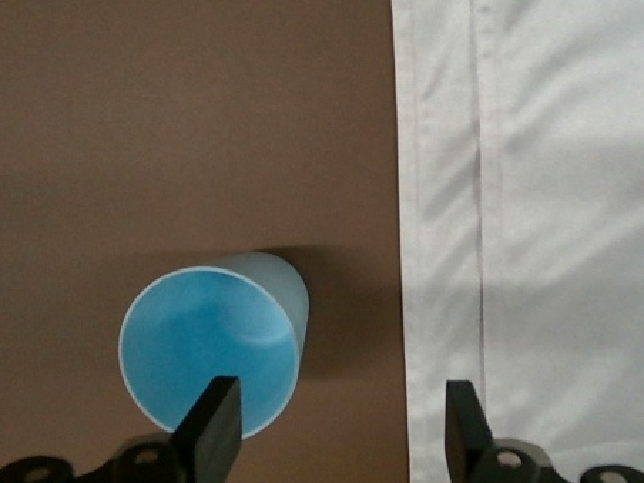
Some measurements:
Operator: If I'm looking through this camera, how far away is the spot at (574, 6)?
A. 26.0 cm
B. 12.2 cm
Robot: A
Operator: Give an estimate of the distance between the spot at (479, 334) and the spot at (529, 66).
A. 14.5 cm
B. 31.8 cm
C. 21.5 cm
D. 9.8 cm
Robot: A
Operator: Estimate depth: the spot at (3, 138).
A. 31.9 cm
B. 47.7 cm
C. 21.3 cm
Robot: A
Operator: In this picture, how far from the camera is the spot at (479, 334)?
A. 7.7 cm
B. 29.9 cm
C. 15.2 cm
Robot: B
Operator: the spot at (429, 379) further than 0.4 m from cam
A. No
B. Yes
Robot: A
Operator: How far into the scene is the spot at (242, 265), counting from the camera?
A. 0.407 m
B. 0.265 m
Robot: B
